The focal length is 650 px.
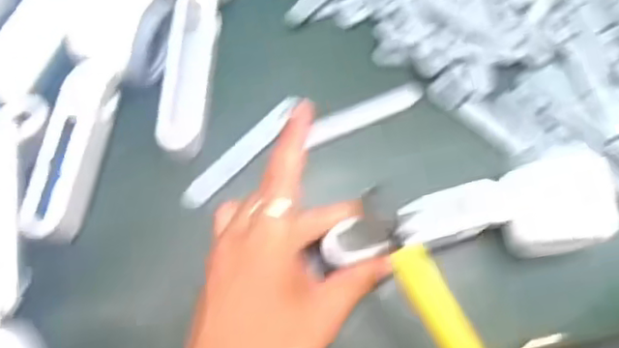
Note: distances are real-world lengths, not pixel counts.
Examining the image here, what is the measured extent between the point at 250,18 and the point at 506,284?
0.24 metres

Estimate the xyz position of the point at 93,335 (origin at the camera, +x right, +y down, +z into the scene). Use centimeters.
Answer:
(-13.8, 10.3, 41.2)

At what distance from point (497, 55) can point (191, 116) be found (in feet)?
0.69

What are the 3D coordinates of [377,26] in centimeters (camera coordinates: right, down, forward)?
(4.7, -10.2, 44.4)

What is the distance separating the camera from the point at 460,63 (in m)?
0.44

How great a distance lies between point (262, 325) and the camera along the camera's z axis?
33.1 centimetres

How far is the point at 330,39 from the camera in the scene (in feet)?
1.47

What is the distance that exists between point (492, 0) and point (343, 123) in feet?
0.46

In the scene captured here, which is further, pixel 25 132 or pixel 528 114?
pixel 528 114

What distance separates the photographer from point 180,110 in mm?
388

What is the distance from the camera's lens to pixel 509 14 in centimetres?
44.3

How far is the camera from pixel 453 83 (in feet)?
1.42

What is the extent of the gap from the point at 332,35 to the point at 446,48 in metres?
0.08

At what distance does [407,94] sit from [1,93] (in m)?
0.27

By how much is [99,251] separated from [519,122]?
11.33 inches

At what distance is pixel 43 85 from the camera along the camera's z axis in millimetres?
396

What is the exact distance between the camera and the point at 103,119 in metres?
0.40

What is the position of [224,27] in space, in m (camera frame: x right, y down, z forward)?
(-0.059, -0.101, 0.439)

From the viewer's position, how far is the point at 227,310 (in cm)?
33.4
